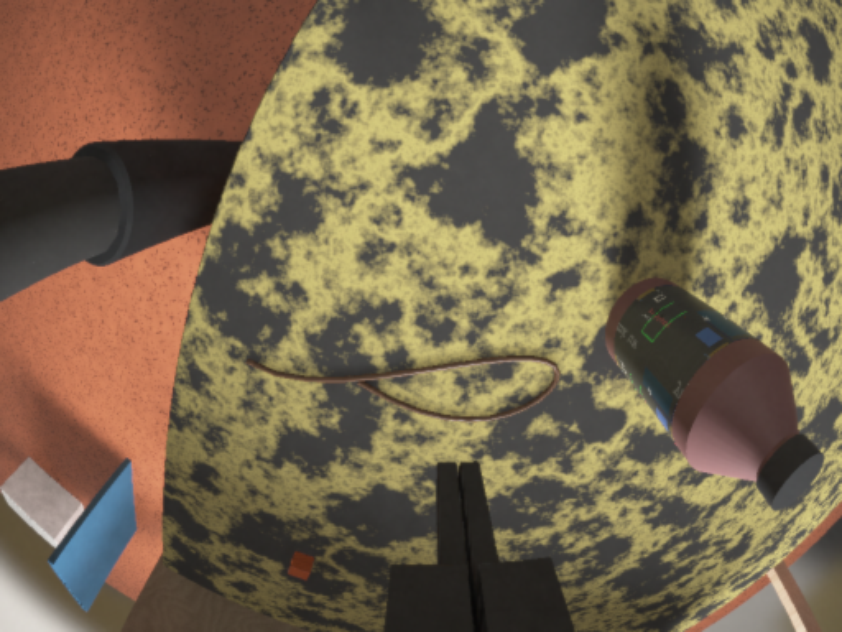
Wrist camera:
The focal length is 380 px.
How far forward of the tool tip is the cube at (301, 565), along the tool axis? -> 14.7 centimetres
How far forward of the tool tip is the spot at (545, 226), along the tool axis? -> 10.2 centimetres
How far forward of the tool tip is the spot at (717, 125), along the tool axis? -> 8.6 centimetres
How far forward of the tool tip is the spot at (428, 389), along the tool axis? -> 12.1 centimetres
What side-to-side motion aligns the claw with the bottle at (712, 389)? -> right by 10.7 centimetres
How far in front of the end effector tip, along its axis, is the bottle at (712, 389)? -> 0.5 centimetres
